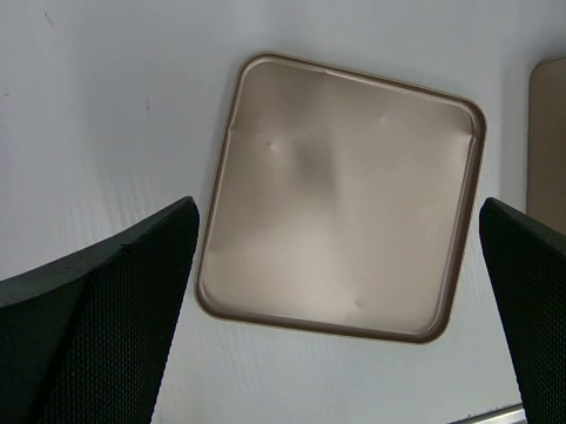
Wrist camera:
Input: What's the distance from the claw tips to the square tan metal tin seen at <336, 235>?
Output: approximately 191 mm
